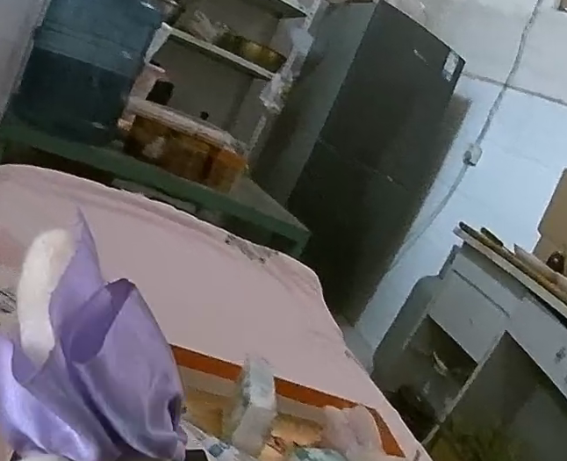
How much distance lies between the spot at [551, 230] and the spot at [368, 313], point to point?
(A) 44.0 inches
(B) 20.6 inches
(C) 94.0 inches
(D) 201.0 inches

A

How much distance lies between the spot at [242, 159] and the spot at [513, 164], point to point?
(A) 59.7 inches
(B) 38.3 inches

A

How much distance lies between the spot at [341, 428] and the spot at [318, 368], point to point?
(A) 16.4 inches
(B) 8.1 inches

B

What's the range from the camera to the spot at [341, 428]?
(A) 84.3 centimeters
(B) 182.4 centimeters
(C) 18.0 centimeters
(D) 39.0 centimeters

D

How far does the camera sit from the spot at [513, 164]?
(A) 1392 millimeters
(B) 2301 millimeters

B

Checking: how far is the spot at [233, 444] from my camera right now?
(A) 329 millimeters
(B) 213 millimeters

A

